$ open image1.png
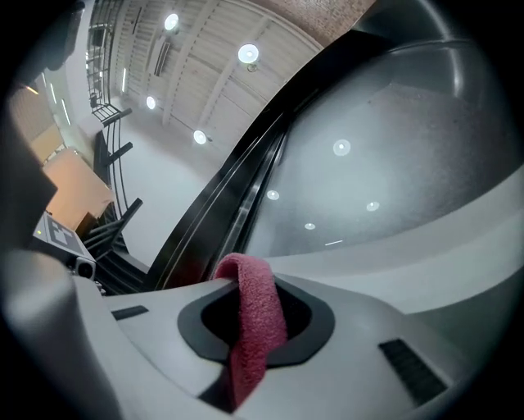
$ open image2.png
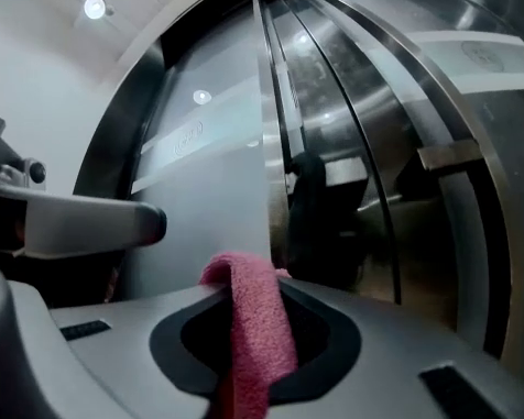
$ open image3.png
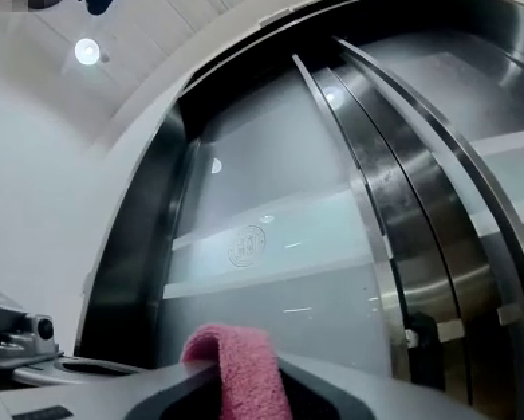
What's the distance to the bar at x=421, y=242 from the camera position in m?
about 0.33 meters

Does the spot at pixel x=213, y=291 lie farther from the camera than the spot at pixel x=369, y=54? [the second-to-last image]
no

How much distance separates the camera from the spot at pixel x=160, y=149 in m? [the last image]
about 1.03 meters

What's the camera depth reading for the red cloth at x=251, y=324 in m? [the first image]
about 0.06 meters

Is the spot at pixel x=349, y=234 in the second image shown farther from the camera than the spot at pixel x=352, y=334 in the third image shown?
no

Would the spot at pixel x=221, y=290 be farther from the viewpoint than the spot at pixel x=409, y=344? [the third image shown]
yes

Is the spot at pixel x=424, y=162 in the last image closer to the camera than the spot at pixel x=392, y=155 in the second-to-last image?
no

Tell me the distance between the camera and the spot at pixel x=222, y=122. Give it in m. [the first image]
about 3.86 meters

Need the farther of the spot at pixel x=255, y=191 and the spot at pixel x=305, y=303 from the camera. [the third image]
the spot at pixel x=255, y=191

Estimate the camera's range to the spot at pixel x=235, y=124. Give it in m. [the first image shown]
about 3.86 meters

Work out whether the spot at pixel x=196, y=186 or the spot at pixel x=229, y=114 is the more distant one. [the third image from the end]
the spot at pixel x=196, y=186

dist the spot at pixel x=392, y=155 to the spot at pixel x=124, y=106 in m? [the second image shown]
about 1.11 meters

